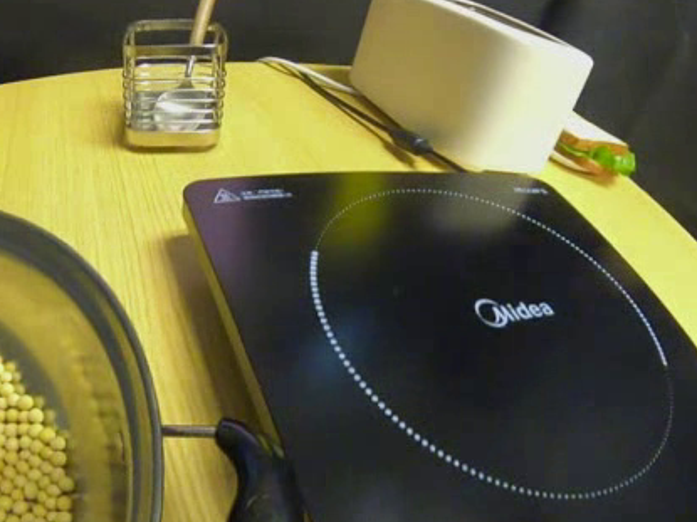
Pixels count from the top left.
From where this photo was taken, how far away is the white toaster at 471,74 in millimeters? Just the number. -> 411
From where this photo was taken, how far away is the spoon at 205,7 in millimeters? Just the number. -> 407
From where this photo was taken, how far away is the wooden table at 86,175 in millimeters? Just the number. -> 362
From where this photo was taken, how far away is the induction cooktop at 489,412 in millimeters? Just the number. -> 197
From where this photo was taken, how far away is pixel 422,521 in millimeters? Just the number. -> 155
